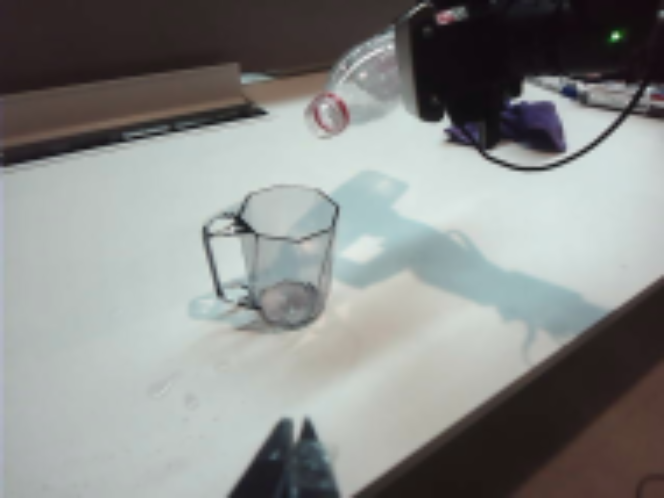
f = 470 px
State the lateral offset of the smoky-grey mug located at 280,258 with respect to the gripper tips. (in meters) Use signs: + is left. +0.039
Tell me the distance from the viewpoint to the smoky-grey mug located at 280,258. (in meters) 0.355
